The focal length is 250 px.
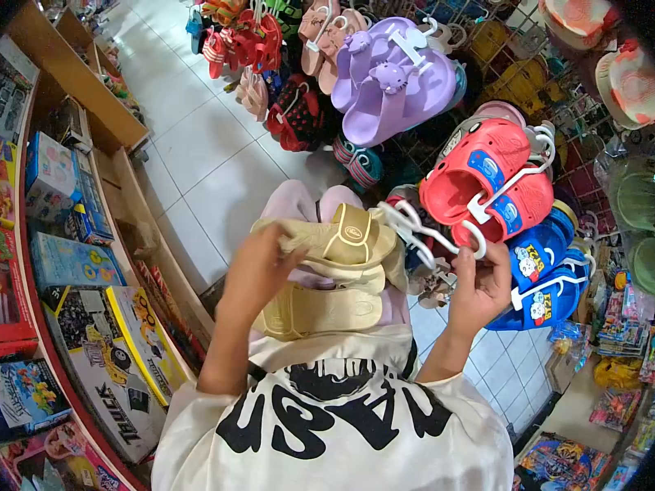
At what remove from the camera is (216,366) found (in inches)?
10.49

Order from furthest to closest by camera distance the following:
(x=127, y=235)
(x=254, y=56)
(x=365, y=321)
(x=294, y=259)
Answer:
1. (x=127, y=235)
2. (x=254, y=56)
3. (x=365, y=321)
4. (x=294, y=259)

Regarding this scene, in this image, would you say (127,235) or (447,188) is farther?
(127,235)

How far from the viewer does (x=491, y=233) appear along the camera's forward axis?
30.8cm

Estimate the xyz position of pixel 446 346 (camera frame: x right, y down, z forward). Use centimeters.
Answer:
(14.5, 12.1, 26.2)

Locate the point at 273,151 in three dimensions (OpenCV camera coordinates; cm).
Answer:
(-23.3, -41.7, 103.9)

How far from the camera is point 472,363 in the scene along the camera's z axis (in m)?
0.98

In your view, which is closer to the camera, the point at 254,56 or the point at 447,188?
the point at 447,188

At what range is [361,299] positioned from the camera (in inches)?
16.24

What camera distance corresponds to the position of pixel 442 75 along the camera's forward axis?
11.08 inches

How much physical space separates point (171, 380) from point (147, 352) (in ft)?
0.23

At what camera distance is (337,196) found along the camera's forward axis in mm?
494

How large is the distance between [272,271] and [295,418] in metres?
0.17

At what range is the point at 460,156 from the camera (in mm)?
278

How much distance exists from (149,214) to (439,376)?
985 mm

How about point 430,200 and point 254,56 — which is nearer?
point 430,200

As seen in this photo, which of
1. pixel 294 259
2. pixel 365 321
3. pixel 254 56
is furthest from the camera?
pixel 254 56

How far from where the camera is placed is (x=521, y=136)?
0.743 feet

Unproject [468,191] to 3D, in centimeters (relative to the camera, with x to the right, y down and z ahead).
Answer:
(20.8, -8.1, 32.3)

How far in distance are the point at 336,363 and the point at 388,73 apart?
16.01 inches

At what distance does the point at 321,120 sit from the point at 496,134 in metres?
0.56

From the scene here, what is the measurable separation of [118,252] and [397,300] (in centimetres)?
62.5

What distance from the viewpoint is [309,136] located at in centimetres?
76.4
